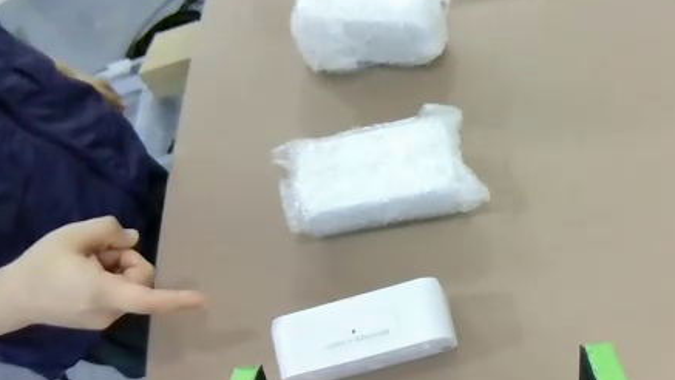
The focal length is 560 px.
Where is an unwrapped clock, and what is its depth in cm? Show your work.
Position in the image: (365, 332)
Edges: (275, 358), (449, 310)
Apparent size = √((449 − 275)² + (358 − 310)²) = 180 px
Real size ≈ 13.6 cm
Depth = focal length × real size ÷ apparent size = 560 × 13.6 ÷ 180 = 42.3 cm
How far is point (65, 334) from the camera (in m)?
0.57
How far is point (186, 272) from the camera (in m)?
0.52
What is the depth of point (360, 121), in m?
0.56
